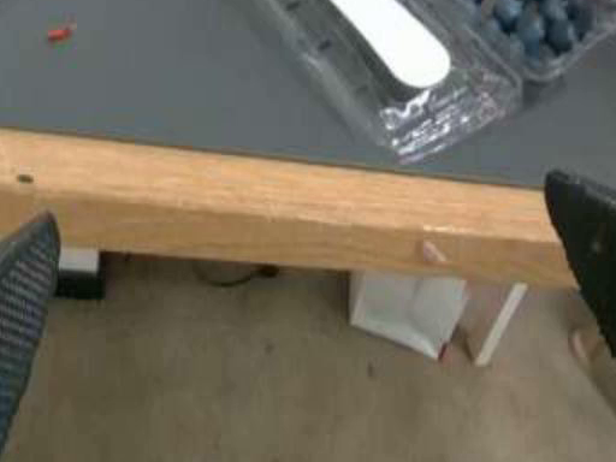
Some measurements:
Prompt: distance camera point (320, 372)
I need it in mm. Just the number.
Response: 1198

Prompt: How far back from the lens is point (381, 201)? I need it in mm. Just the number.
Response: 262

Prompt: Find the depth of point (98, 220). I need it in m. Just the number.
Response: 0.226

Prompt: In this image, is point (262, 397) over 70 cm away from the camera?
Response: yes

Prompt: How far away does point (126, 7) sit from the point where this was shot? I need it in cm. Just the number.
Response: 30.9

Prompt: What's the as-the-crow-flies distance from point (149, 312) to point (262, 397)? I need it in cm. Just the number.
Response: 26.5

